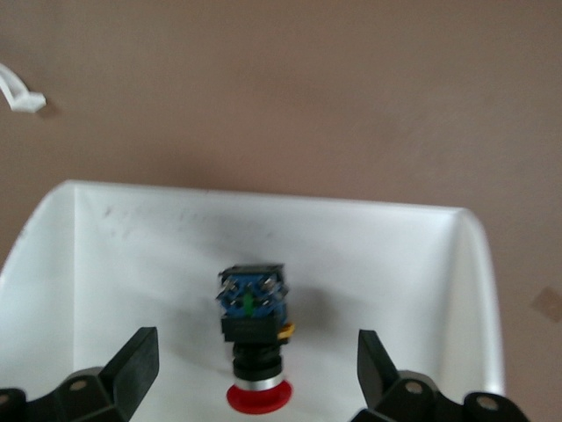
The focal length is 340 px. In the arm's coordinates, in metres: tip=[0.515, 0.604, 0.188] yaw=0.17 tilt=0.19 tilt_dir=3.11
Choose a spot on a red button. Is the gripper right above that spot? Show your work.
Red button: at (255, 352)
Spot straight below the gripper: (273, 314)
Gap right in the image ≈ -0.009 m
Gap up in the image ≈ -0.021 m
Image right, in the arm's axes = (cos(yaw), sin(yaw)) = (cos(0.17), sin(0.17)) = (0.986, 0.169)
Image up, in the arm's axes = (-sin(yaw), cos(yaw)) = (-0.169, 0.986)
Move = gap right * image right + gap up * image up = -0.009 * (0.986, 0.169) + (-0.021) * (-0.169, 0.986) = (-0.005, -0.022) m
Target = tip + move = (0.515, 0.604) + (-0.005, -0.022) = (0.510, 0.582) m
Length of the move = sqrt((-0.005)^2 + (-0.022)^2) = 0.023 m
Lined up (within 0.02 m)? 0.023 >= 0.02, so no
